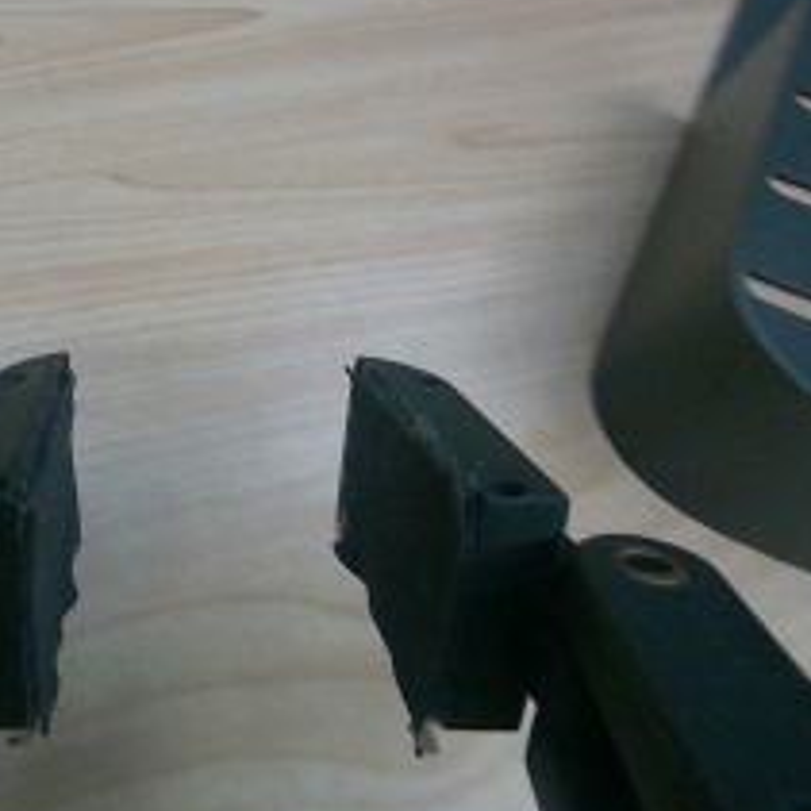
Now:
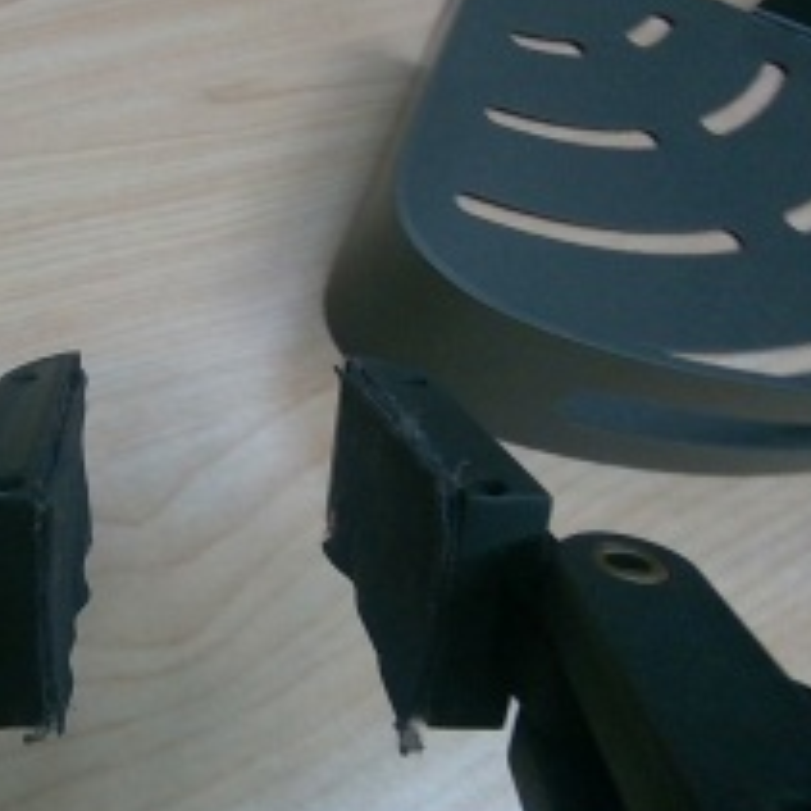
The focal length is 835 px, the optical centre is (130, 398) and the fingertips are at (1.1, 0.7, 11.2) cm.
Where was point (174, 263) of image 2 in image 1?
[426, 323]
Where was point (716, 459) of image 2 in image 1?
out of view
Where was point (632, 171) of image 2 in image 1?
out of view
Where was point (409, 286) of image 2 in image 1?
[735, 385]
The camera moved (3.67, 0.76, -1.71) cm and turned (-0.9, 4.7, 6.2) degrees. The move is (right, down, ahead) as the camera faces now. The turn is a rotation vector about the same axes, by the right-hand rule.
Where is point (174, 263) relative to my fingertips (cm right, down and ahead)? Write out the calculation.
Match in image 1: (426, 323)
Lens distortion: small
Without the rotation = (426, 323) rotated by (0.9, -4.7, -6.2) degrees = (341, 285)
Shift in x = 341 - 174 = 167 px
Pixels from centre = 341 - 130 = 211 px
Depth = (focal length × move right - pixels from centre × move ahead) / shift = (835 × 3.67 - 211 × (-1.71)) / 167 = (3064.45 - (-360.81)) / 167 = 3425.26 / 167 = 20.5 cm
Right of the camera = (x - centre x) × depth / focal length = (174 - 130) × 20.5 / 835 = 1.1 cm
Down from the camera = (y - centre y) × depth / focal length = (263 - 398) × 20.5 / 835 = -3.3 cm
From the fingertips = (right, down, depth) - fingertips = (1.1, -3.3, 20.5) - (1.1, 0.7, 11.2) = (0.0, -4.0, 9.3) cm
Between the fingers? no
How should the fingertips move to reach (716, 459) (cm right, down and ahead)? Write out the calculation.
Match in image 1: out of view, so can't triangulate
Depth by eye ≈ 19.4 cm
Right of the camera ≈ 13.8 cm
Down from the camera ≈ 1.4 cm
From the fingertips = (right, down, depth) - fingertips = (13.8, 1.4, 19.4) - (1.1, 0.7, 11.2) = (12.7, 0.7, 8.2) cm
Between the fingers? no
